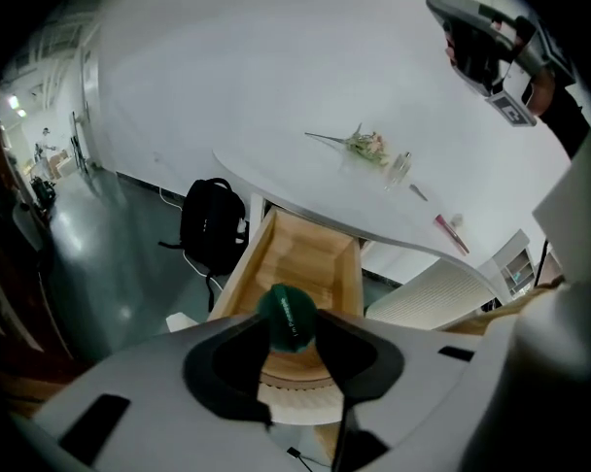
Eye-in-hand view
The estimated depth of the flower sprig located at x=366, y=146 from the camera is 0.456 metres.
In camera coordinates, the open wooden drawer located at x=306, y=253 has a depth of 0.417 metres.
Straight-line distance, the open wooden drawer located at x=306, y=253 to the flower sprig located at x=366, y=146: 0.440 metres.
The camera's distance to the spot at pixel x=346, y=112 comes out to 0.479 metres.
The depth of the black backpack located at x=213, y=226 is 0.675 metres.
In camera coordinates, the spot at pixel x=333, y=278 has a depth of 0.386 metres.
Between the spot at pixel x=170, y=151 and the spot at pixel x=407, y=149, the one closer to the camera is the spot at pixel x=407, y=149.
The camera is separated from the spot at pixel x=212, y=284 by 0.846 metres.
